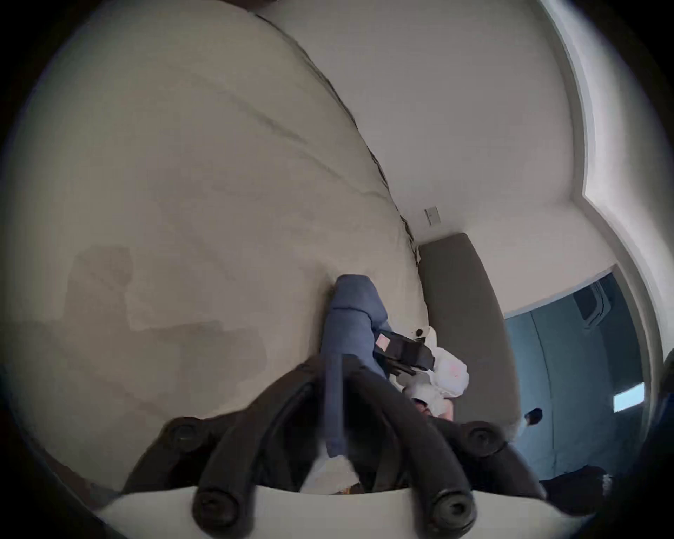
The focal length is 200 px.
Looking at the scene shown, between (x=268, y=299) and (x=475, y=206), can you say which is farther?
(x=475, y=206)

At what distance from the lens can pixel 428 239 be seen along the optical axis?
167.2 cm

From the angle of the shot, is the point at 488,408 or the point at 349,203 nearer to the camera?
the point at 349,203

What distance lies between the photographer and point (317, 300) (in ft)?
0.74

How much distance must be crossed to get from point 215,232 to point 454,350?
49.58 inches

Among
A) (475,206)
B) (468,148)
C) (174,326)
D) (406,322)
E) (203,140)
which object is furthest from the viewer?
(475,206)

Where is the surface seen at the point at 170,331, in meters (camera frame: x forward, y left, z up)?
(0.086, 0.098, -0.036)

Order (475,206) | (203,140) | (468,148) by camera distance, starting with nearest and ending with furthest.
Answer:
(203,140), (468,148), (475,206)

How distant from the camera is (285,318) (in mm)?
175

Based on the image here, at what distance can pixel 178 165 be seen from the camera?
106mm

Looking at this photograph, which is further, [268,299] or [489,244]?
[489,244]

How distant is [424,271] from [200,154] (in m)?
1.59

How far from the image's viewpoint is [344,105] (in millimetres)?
968

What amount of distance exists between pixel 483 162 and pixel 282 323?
1646 mm

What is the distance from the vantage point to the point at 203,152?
0.419 feet

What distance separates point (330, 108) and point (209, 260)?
0.79m

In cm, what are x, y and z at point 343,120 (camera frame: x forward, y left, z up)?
(75.0, -2.7, 69.0)

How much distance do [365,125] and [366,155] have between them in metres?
0.35

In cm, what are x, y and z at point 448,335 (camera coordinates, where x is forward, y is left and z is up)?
(106.5, -68.5, -40.0)

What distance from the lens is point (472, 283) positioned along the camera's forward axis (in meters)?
1.18

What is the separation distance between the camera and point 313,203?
0.911 feet

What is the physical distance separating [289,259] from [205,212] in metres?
0.10

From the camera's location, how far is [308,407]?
2.89 inches
